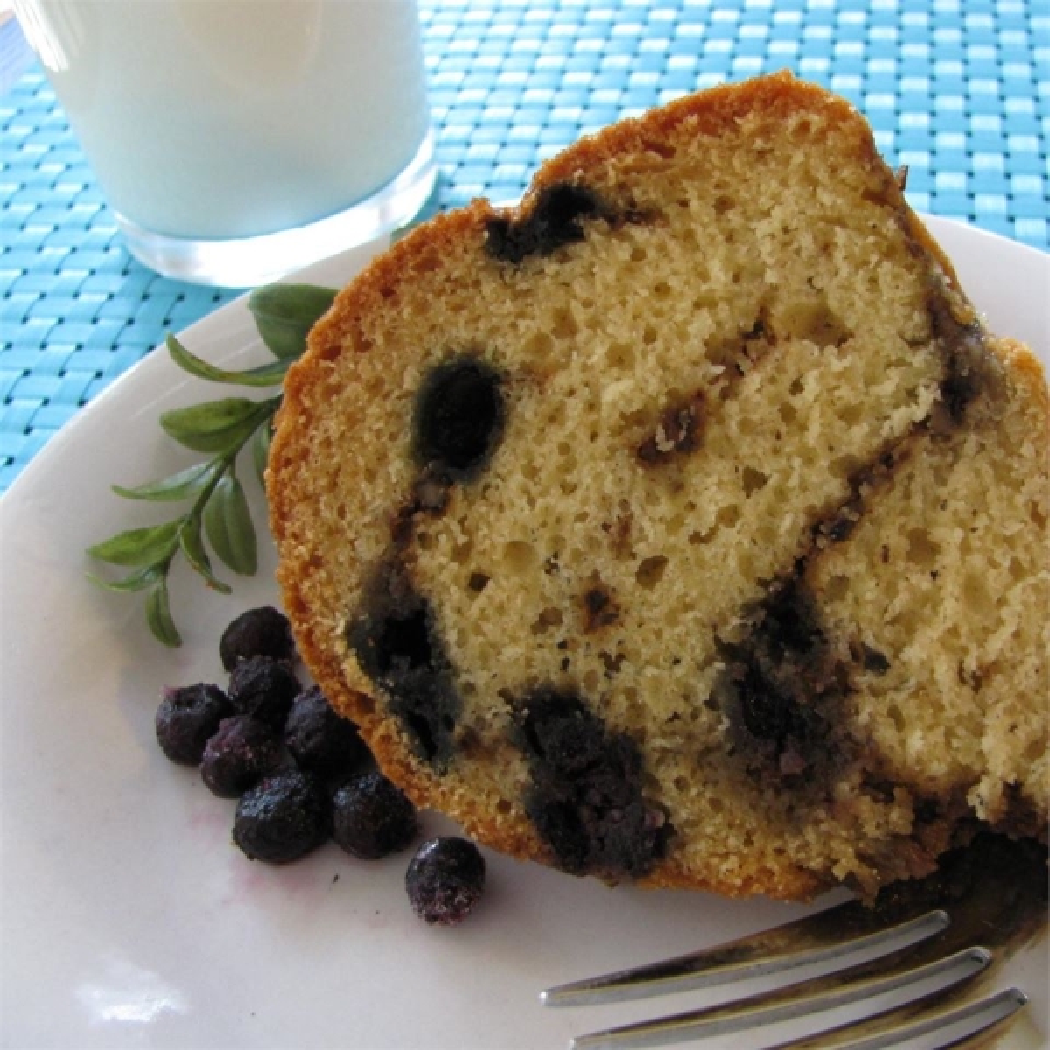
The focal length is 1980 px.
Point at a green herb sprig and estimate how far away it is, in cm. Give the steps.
Location: (217, 469)
Endpoints: (151, 630), (298, 284)
Apparent size = sqrt((298 - 151)^2 + (630 - 284)^2) = 376 px
True size: about 4.9 cm
Distance from the camera = focal length * true size / apparent size = 1980 * 4.9 / 376 = 25.8 cm
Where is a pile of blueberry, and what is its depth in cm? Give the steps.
Location: (303, 770)
Endpoints: (202, 683), (464, 914)
Apparent size = sqrt((464 - 202)^2 + (914 - 683)^2) = 349 px
True size: about 4.2 cm
Distance from the camera = focal length * true size / apparent size = 1980 * 4.2 / 349 = 23.8 cm
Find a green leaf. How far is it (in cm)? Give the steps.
Location: (224, 375)
Endpoints: (172, 357), (282, 378)
Apparent size = sqrt((282 - 172)^2 + (378 - 357)^2) = 112 px
True size: about 1.5 cm
Distance from the camera = focal length * true size / apparent size = 1980 * 1.5 / 112 = 26.5 cm
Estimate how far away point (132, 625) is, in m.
0.254
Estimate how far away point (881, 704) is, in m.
0.214
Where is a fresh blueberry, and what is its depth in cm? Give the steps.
Location: (282, 818)
Endpoints: (238, 846), (324, 791)
Apparent size = sqrt((324 - 238)^2 + (846 - 791)^2) = 102 px
True size: about 1.2 cm
Distance from the camera = focal length * true size / apparent size = 1980 * 1.2 / 102 = 23.3 cm
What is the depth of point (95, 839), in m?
0.232
